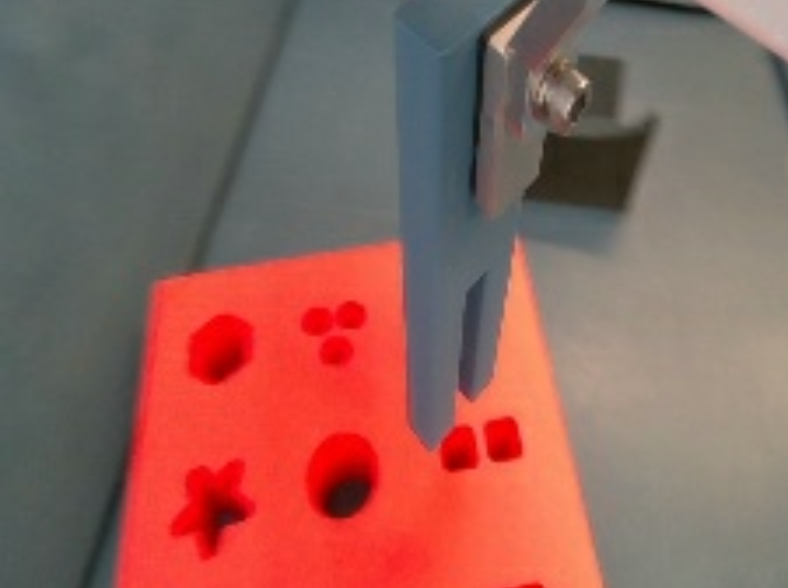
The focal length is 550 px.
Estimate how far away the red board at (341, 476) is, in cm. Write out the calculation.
True span ~ 23.1 cm
Edge pixels: (131, 476), (572, 476)
Apparent span = 572 - 131 = 441 px
Depth = focal length * true span / apparent span = 550 * 23.1 / 441 = 28.8 cm
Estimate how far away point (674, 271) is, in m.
0.42
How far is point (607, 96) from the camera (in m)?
0.48
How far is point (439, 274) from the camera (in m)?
0.15
